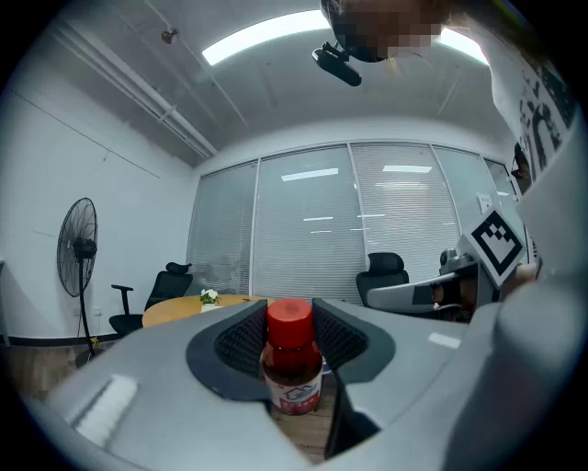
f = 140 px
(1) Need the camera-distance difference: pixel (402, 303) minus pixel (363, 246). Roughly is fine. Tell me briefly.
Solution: -1072 mm, approximately.
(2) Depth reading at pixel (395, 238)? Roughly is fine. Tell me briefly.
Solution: The camera is 1109 mm from pixel (395, 238).
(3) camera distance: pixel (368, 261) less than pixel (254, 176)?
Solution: Yes.
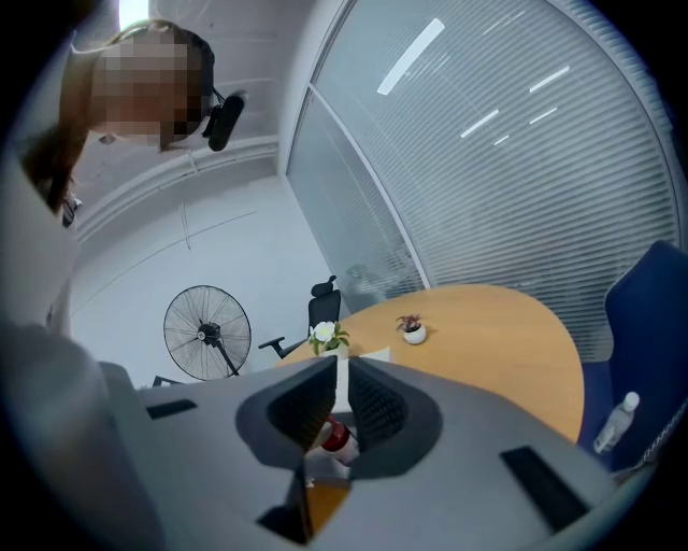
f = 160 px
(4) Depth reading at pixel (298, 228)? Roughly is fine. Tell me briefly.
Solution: The camera is 1837 mm from pixel (298, 228).
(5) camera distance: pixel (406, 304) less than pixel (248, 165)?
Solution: Yes.
